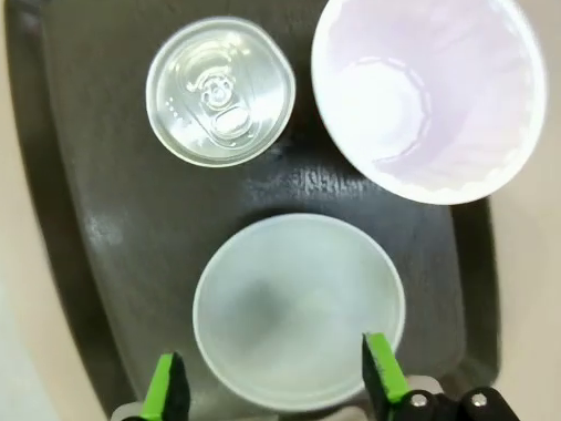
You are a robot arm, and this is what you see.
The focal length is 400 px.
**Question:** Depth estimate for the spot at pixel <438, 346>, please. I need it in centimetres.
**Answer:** 27.4 centimetres

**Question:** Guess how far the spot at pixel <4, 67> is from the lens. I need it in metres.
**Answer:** 0.231 metres

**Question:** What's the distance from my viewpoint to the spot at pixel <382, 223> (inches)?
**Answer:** 10.0 inches

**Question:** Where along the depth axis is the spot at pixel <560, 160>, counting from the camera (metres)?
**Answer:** 0.251 metres

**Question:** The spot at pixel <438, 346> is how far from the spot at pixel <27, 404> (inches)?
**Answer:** 14.4 inches

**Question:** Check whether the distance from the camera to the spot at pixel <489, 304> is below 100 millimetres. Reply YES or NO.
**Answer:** NO

